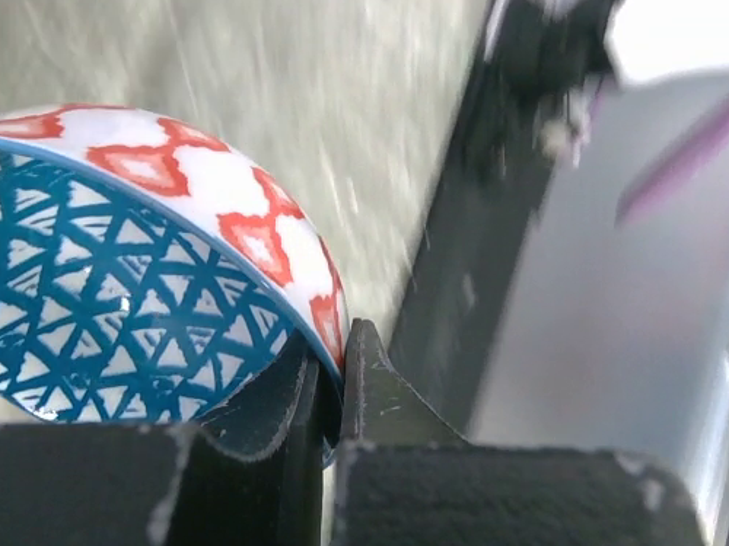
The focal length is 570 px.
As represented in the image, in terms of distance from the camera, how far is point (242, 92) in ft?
1.45

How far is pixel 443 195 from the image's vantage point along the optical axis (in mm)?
530

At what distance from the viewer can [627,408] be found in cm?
66.3

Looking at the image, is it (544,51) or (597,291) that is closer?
(544,51)

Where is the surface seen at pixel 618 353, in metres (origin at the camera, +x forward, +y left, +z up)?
(0.651, -0.291, -0.092)

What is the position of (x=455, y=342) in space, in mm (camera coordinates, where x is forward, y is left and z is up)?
(546, -87, -66)

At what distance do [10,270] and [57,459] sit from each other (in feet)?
0.50

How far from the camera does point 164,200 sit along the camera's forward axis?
100 millimetres

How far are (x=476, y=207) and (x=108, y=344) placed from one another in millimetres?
422

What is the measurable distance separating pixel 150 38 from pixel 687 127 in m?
0.60

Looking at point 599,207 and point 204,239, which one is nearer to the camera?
point 204,239

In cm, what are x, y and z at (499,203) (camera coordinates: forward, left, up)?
(55.9, -13.2, 6.9)

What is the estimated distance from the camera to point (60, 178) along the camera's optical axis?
0.490ft

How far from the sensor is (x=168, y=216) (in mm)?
100

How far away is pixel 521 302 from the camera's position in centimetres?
58.1

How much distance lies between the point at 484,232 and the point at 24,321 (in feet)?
1.46

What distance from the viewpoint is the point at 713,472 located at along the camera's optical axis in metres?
0.74

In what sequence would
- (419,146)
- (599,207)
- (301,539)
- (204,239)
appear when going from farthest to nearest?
1. (599,207)
2. (419,146)
3. (204,239)
4. (301,539)

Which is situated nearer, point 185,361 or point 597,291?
point 185,361

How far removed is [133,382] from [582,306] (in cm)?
54.0

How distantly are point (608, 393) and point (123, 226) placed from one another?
61.4 cm

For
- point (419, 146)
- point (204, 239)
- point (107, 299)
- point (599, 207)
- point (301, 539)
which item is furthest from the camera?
point (599, 207)

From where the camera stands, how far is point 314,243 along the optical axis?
0.13 m
